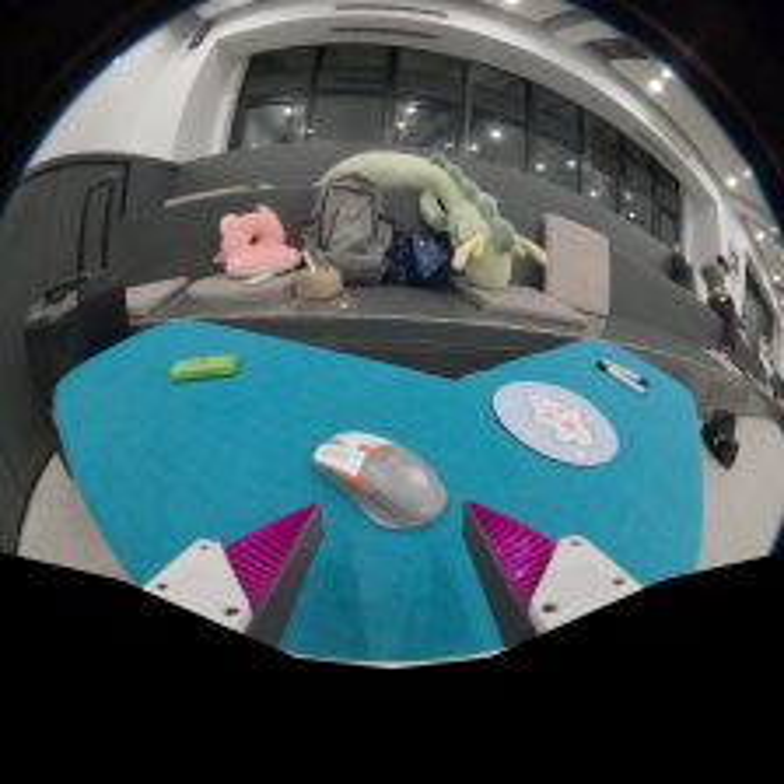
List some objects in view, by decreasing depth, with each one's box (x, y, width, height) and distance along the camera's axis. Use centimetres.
1. gray seat cushion: [542, 214, 67, 101], 123.9 cm
2. dark blue bag: [385, 231, 67, 56], 105.9 cm
3. pink plush pillow: [214, 206, 87, 70], 101.5 cm
4. gray seat cushion: [452, 276, 136, 53], 99.8 cm
5. gray backpack: [301, 175, 95, 109], 98.6 cm
6. green dragon plush toy: [315, 150, 235, 140], 92.7 cm
7. beige pouch: [294, 266, 49, 35], 85.7 cm
8. gray seat cushion: [189, 273, 105, 31], 81.5 cm
9. gray seat cushion: [126, 276, 63, 42], 73.4 cm
10. green rectangular box: [168, 354, 70, 28], 40.6 cm
11. round blue coaster: [494, 382, 126, 84], 37.0 cm
12. gray computer mouse: [312, 430, 136, 98], 23.3 cm

